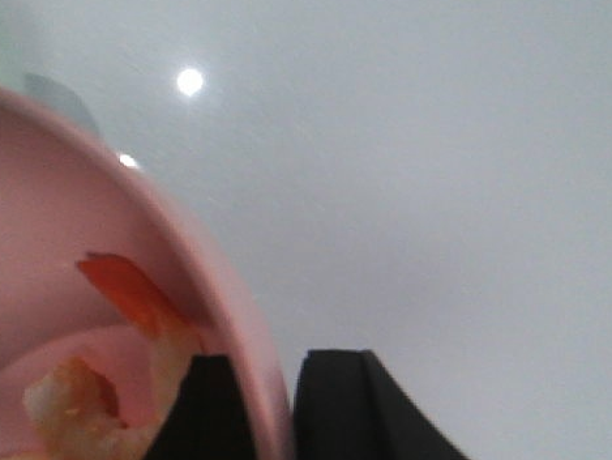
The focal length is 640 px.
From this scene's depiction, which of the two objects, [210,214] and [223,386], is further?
[210,214]

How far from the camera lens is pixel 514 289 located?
0.822ft

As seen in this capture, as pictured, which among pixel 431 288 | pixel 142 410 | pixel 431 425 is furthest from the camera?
pixel 431 288

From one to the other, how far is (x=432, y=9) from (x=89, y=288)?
0.654 ft

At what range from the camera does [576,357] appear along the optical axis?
243 millimetres

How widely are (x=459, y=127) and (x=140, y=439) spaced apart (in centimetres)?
18.6

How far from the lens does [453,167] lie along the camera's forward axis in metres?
0.262

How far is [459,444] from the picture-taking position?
24.2 centimetres

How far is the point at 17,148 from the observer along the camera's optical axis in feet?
0.409

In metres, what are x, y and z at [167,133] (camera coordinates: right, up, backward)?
(-0.061, 0.042, -0.281)

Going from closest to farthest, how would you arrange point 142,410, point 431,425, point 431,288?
point 431,425, point 142,410, point 431,288

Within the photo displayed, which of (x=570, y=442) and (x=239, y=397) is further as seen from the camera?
(x=570, y=442)

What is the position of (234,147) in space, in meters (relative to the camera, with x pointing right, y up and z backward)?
(-0.031, 0.036, -0.276)

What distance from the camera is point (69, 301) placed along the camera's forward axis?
0.472 ft

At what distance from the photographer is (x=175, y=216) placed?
254 millimetres

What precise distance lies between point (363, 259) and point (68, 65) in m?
0.162

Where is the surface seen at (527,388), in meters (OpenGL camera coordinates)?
(0.081, -0.058, -0.243)

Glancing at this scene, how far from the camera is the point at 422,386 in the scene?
0.248 meters

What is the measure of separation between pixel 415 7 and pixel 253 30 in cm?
7.0

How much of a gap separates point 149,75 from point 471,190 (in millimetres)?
149

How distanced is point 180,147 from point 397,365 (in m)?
0.129

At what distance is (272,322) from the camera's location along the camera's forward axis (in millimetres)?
258
